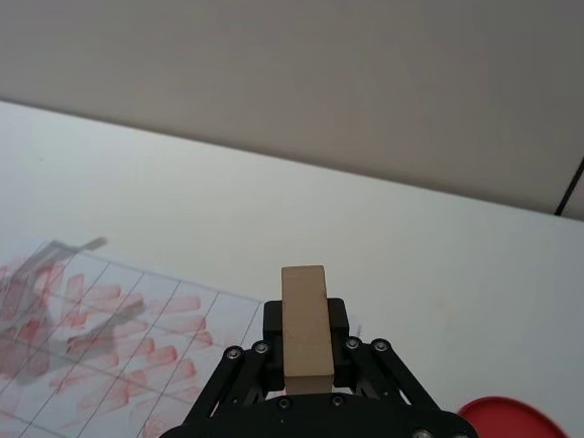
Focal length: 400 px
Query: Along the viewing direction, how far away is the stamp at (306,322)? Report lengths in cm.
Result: Approximately 14.7 cm
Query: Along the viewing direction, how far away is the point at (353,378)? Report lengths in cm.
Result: Approximately 14.3 cm
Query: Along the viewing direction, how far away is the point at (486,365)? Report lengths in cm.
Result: Approximately 25.7 cm
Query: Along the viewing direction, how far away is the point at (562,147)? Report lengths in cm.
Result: Approximately 31.6 cm
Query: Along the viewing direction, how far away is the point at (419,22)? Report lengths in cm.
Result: Approximately 30.7 cm
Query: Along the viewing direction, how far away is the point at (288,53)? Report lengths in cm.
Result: Approximately 36.7 cm
